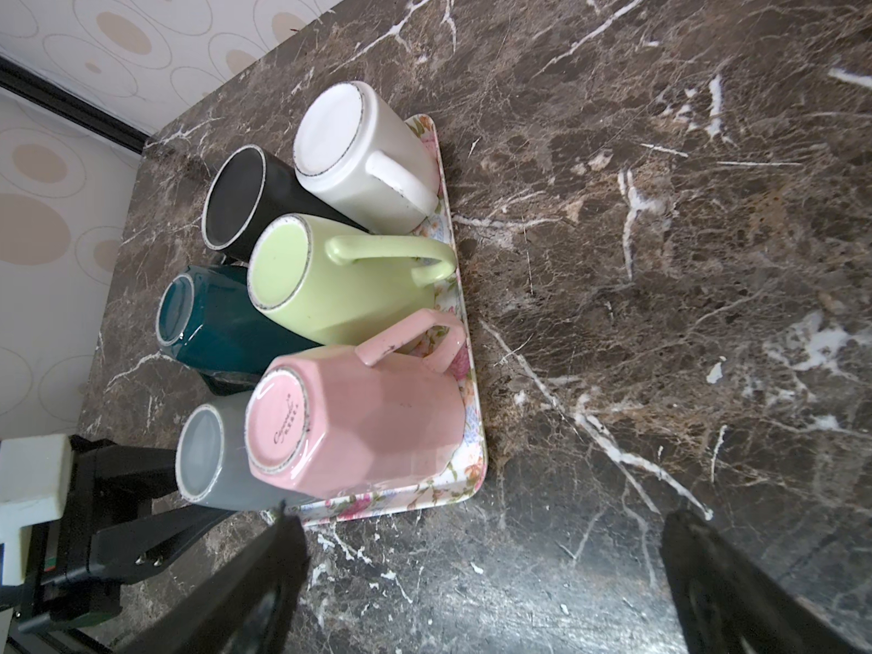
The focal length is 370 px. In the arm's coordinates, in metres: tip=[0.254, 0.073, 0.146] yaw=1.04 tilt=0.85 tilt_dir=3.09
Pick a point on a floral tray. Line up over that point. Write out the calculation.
Floral tray: pixel (456, 497)
Spot straight below the gripper: (597, 477)
Gap right in the picture ~ -0.085 m
Gap up in the picture ~ -0.014 m
Picture right, in the arm's axes = (cos(yaw), sin(yaw)) = (cos(1.04), sin(1.04)) = (0.506, 0.862)
Picture up, in the arm's axes = (-sin(yaw), cos(yaw)) = (-0.862, 0.506)
Move = gap right * picture right + gap up * picture up = -0.085 * (0.506, 0.862) + (-0.014) * (-0.862, 0.506) = (-0.031, -0.080) m
New position = tip + move = (0.254, 0.073) + (-0.031, -0.080) = (0.223, -0.007) m
Length of the move = sqrt((-0.031)**2 + (-0.080)**2) = 0.086 m
Lined up to begin with (within 0.02 m)? 0.086 >= 0.02, so no
